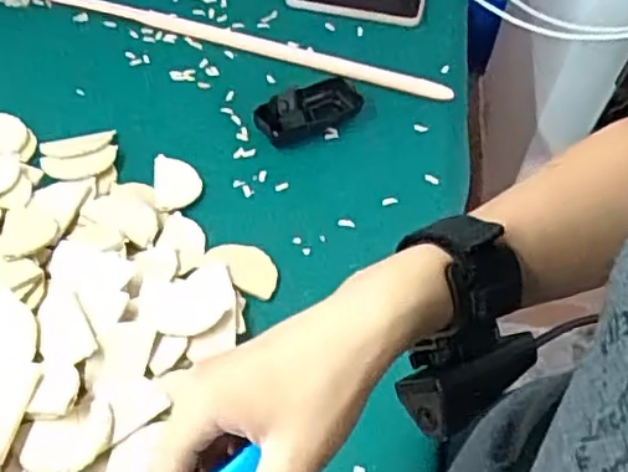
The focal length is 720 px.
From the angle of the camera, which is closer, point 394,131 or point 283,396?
point 283,396

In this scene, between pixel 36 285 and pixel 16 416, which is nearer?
pixel 16 416

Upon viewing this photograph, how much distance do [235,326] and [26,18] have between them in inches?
19.27

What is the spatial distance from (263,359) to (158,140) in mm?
456

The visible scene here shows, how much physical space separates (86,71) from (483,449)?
0.577 m

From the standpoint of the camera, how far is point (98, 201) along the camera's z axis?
2.077 feet

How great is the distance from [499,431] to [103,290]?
31.3 cm

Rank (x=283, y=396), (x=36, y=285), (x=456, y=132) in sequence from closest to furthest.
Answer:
(x=283, y=396) → (x=36, y=285) → (x=456, y=132)

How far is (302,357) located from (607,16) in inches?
30.27

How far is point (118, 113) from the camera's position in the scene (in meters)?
0.727

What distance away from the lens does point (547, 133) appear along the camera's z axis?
3.593 feet

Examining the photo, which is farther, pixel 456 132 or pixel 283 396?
pixel 456 132

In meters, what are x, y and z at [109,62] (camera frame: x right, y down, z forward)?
(-0.220, -0.187, 0.771)

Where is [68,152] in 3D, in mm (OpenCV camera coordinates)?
(-229, -78, 665)

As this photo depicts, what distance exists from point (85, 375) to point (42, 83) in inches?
14.75

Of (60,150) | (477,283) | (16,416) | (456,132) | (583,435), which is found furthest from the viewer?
(456,132)

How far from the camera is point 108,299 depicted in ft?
1.773

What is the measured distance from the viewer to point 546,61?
100.0cm

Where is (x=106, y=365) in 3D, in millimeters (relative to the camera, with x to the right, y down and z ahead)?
(-150, 94, 513)

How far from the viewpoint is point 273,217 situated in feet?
2.157

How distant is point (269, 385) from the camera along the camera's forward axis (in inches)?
11.29

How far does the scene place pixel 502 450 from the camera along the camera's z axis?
0.376 m

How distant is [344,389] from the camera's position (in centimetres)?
28.8
